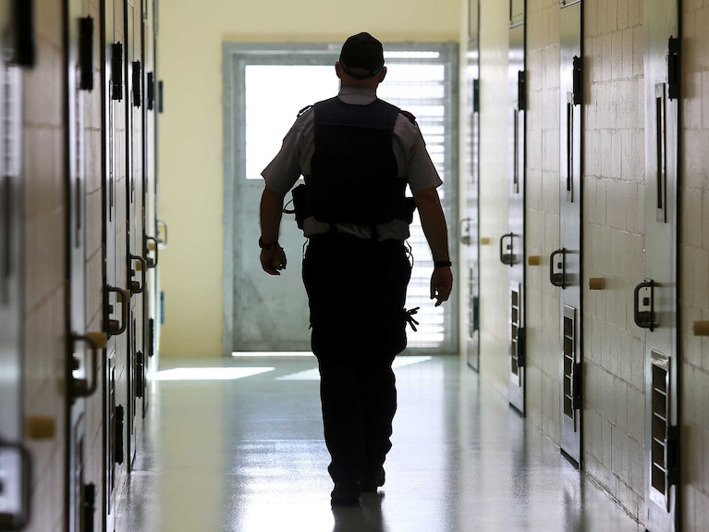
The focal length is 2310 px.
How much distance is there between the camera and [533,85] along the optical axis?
415 inches

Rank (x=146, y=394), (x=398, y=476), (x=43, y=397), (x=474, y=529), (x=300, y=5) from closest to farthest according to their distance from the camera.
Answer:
(x=43, y=397) < (x=474, y=529) < (x=398, y=476) < (x=146, y=394) < (x=300, y=5)

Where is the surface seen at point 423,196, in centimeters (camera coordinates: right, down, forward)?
(23, -23, 763)

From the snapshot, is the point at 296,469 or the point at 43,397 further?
the point at 296,469

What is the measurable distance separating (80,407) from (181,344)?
956 cm

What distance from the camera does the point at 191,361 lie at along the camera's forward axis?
565 inches

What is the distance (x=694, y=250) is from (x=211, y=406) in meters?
5.38

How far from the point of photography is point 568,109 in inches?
362

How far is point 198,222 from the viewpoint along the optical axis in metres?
14.7

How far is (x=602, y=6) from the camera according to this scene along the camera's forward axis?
8.24 m

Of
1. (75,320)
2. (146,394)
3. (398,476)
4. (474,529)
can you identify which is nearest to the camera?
(75,320)

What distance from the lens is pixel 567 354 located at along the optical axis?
935cm

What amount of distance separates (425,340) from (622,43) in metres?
7.44

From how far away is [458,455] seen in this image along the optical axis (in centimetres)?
926

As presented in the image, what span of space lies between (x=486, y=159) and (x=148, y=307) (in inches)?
95.5

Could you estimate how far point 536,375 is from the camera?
10465 millimetres

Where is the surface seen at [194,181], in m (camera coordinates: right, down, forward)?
(-1.02, -0.53, 14.64)

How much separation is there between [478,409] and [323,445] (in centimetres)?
185

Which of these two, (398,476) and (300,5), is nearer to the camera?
(398,476)

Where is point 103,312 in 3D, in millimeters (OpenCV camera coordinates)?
(-698, 129, 6422)

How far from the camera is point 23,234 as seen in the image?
12.3 feet

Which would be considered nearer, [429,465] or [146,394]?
[429,465]

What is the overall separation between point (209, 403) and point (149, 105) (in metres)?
1.52
